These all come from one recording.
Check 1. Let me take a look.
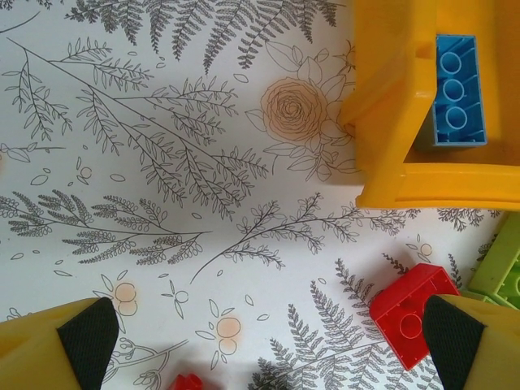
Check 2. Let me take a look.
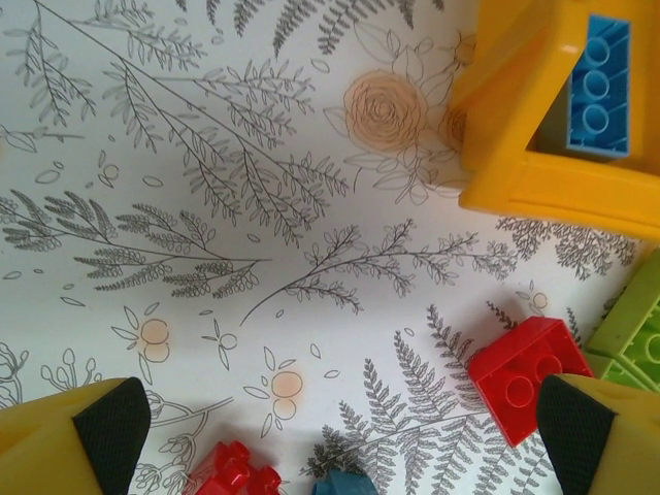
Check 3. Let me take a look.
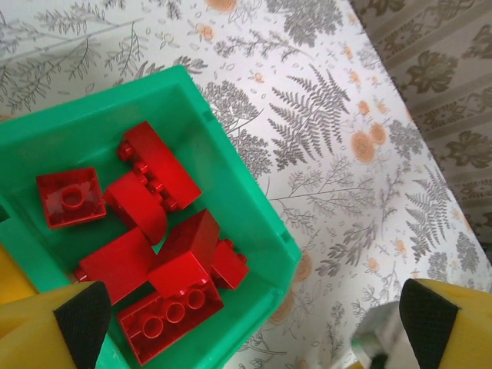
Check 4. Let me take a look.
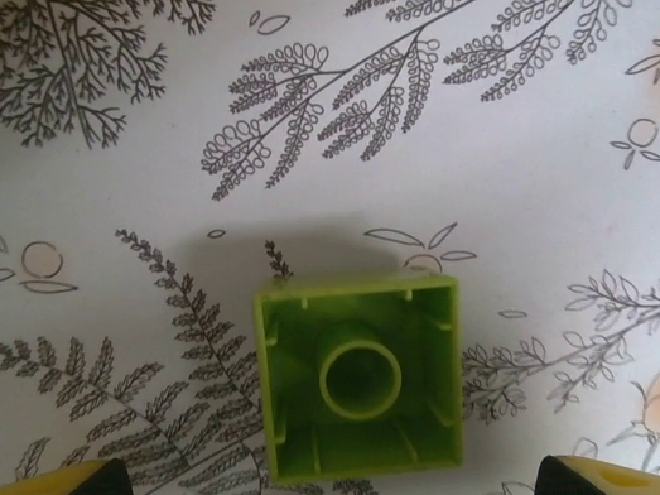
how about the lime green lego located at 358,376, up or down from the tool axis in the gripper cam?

It has to go up to point at the lime green lego located at 358,376.

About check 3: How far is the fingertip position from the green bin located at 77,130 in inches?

It measures 5 inches.

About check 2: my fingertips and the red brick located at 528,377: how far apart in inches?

4 inches in a straight line.

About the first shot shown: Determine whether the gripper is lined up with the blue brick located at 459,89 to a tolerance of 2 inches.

No.

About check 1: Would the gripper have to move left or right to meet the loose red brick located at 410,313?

Going by the photo, right.

